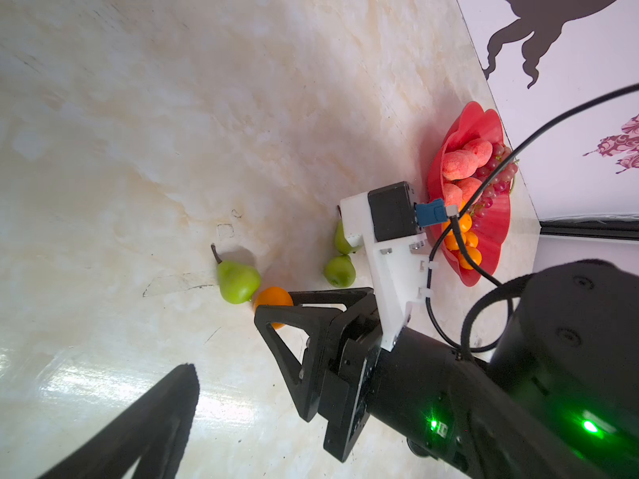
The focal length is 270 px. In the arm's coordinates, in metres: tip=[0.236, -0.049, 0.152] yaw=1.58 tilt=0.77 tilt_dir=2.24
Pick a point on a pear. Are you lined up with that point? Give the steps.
Pear: at (239, 276)
Where the gripper would land if lowered vertically: (204, 294)
Offset right in the picture ≈ 0.019 m
Offset up in the picture ≈ 0.015 m
Picture right, in the arm's axes = (cos(yaw), sin(yaw)) = (cos(1.58), sin(1.58)) = (-0.009, 1.000)
Picture up, in the arm's axes = (-sin(yaw), cos(yaw)) = (-1.000, -0.009)
Move = offset right · picture right + offset up · picture up = 0.019 · (-0.009, 1.000) + 0.015 · (-1.000, -0.009) = (-0.015, 0.019) m
Target = tip + move = (0.236, -0.049) + (-0.015, 0.019) = (0.221, -0.030) m
Distance to move = √((-0.015)² + 0.019²) = 0.024 m
Lined up (within 0.02 m)? 0.024 ≥ 0.02, so no
